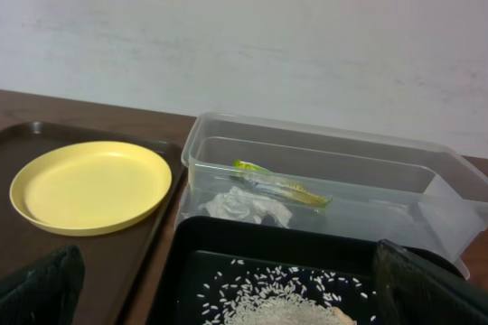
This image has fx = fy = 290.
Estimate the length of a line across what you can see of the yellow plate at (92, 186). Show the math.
Actual span ≈ 18.0 cm
Opposite edges: (11, 188), (168, 188)
Span in pixels = 168 − 11 = 157 px
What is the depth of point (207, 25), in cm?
52.4
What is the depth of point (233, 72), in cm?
55.9
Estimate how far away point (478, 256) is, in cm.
35.2
